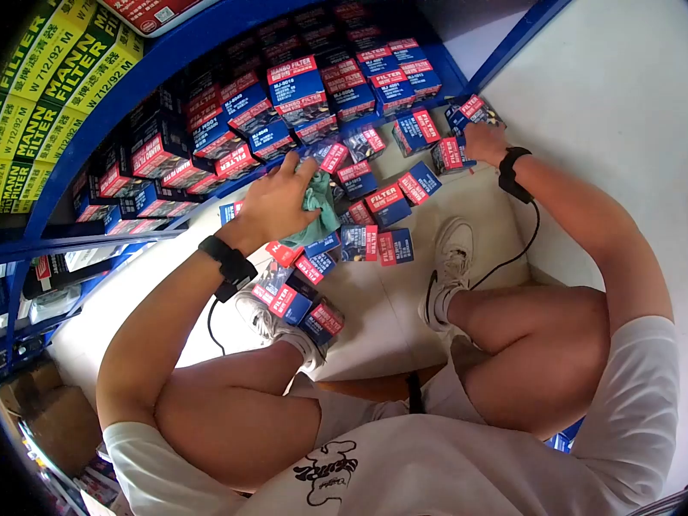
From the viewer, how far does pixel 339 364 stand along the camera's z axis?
703 millimetres

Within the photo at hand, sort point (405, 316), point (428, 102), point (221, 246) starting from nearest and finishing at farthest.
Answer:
point (221, 246) < point (428, 102) < point (405, 316)

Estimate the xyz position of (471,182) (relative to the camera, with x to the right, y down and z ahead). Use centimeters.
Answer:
(36.7, -22.0, 68.2)

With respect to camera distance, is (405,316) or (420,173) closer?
(420,173)

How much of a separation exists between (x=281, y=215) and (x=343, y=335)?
1.464 ft

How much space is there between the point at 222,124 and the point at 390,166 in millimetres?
415

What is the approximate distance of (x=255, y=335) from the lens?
61.7cm

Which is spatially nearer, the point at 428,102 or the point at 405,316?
the point at 428,102

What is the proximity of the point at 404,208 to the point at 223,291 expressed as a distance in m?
0.400

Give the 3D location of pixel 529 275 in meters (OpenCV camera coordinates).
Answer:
(0.533, 0.056, 0.625)

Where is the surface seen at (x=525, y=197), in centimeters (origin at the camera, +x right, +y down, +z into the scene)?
(29.0, -9.6, 34.2)

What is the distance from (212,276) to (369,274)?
44.9 cm

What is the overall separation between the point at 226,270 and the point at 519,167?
1.383ft

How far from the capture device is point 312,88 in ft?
1.076

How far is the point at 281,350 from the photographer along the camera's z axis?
504 mm

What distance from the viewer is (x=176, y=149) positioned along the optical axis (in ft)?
1.299

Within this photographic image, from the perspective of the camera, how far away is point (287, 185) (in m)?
0.337

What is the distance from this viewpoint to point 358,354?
0.692 m

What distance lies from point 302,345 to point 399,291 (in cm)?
28.0

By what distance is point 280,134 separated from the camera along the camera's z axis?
449mm

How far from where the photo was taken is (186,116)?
382mm

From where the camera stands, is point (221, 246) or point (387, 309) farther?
point (387, 309)

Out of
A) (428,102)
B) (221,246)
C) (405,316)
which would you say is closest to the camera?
(221,246)
